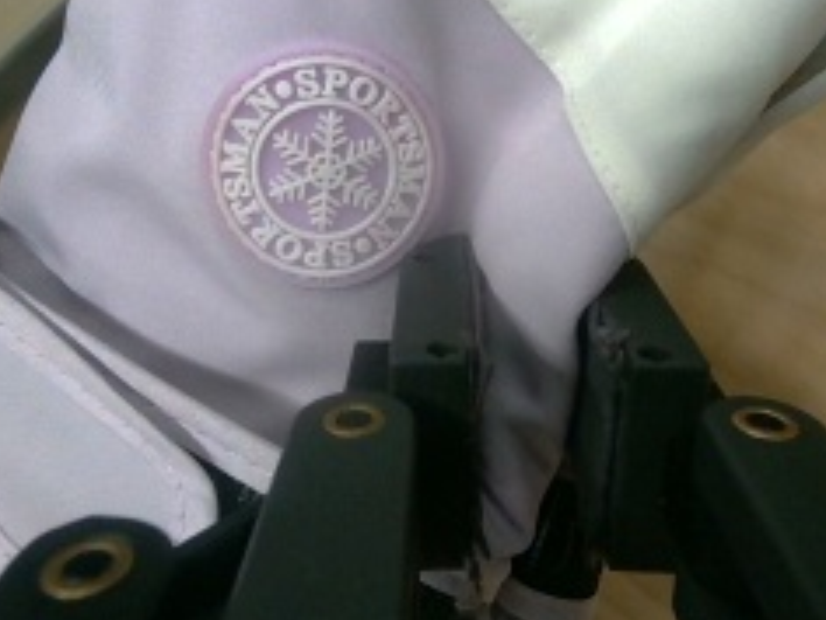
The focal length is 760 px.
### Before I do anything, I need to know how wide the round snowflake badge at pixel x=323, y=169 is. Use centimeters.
~2.7 cm

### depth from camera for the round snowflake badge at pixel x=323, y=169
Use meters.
~0.093 m

